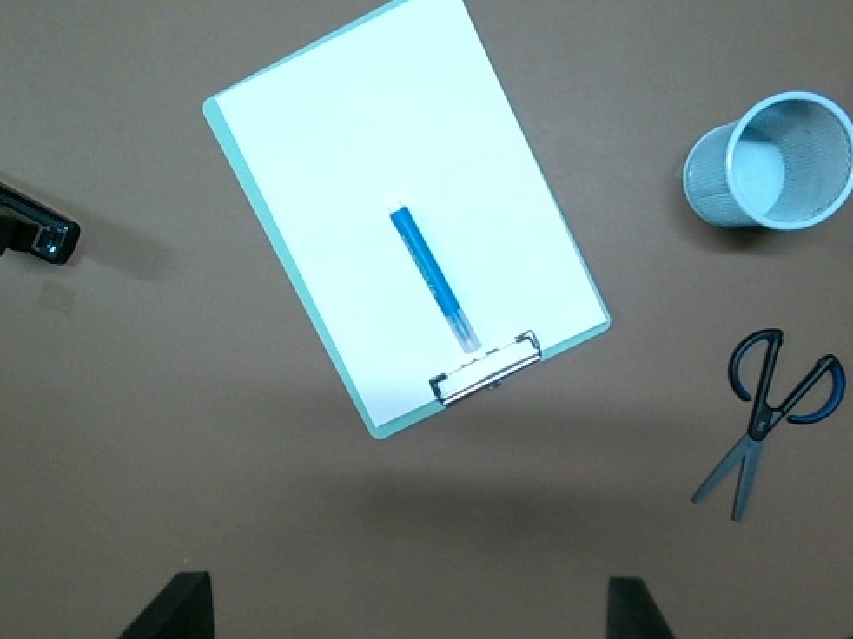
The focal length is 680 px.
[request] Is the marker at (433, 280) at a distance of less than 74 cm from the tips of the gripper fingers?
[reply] yep
